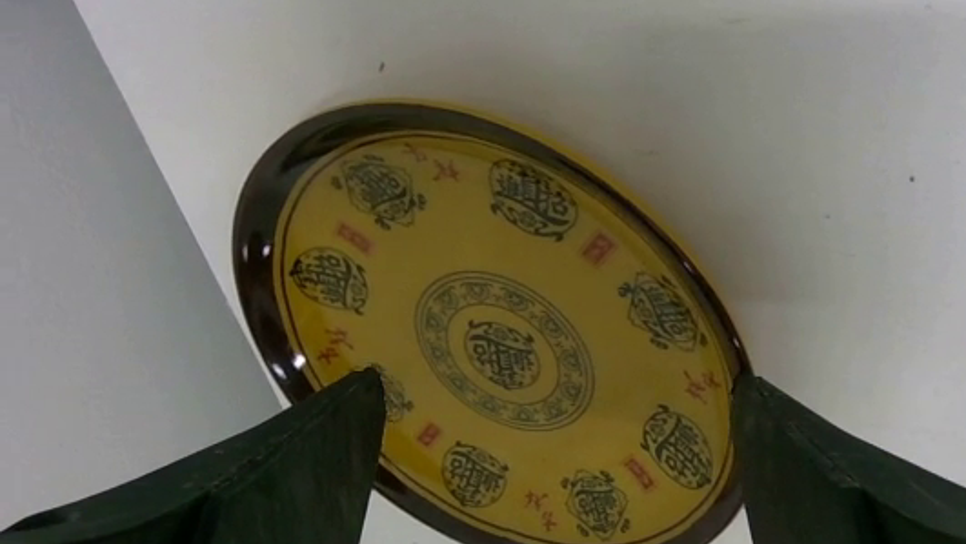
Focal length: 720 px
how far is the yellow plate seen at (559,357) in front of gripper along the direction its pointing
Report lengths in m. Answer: 0.029 meters
